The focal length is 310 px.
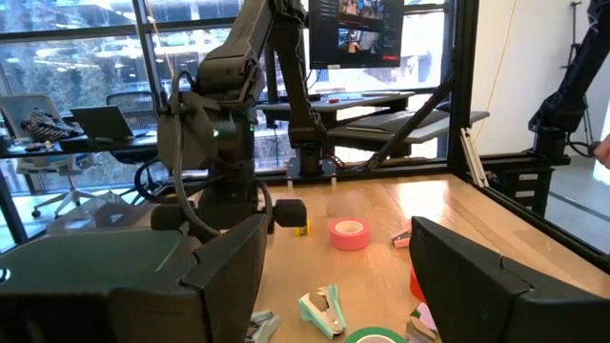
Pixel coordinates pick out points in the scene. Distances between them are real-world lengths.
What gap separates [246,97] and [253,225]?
26.2cm

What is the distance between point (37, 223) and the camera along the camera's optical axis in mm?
2893

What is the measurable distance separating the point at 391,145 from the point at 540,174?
1.271 ft

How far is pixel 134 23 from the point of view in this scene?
3.157 metres

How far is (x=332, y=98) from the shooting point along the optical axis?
129.4cm

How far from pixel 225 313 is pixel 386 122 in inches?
40.41

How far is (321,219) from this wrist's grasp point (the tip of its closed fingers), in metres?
0.460

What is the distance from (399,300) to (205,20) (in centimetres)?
354.3

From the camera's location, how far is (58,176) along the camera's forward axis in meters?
3.307

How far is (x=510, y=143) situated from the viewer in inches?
116.97

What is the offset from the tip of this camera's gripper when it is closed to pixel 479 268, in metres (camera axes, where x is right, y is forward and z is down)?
(0.028, -0.041, 0.002)

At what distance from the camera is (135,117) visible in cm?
341.2

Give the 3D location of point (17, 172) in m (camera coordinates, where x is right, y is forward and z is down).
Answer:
(-2.909, 3.061, -0.017)

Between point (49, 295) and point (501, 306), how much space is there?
2.95 inches

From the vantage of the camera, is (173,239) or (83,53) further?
(83,53)

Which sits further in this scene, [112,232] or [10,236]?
[10,236]

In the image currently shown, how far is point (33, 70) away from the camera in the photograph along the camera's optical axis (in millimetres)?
3137

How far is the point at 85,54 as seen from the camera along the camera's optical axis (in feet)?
10.385

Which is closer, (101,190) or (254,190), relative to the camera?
(254,190)

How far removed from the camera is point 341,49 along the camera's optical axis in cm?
121.1

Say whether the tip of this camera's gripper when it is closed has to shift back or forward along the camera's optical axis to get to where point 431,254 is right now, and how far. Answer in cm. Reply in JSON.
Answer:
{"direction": "back", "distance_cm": 2.0}

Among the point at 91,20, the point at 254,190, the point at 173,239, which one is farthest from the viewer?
the point at 91,20

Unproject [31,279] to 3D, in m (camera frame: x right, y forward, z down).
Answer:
(-0.331, 0.366, 0.126)

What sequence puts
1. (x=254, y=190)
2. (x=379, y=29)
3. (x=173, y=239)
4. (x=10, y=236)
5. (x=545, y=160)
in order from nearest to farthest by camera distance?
(x=254, y=190) < (x=173, y=239) < (x=545, y=160) < (x=379, y=29) < (x=10, y=236)

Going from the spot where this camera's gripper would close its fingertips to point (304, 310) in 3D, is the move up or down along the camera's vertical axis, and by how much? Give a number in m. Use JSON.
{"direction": "down", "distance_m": 0.126}

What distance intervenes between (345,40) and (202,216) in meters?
1.082

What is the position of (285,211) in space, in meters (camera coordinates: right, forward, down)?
(-0.028, 0.382, 0.046)
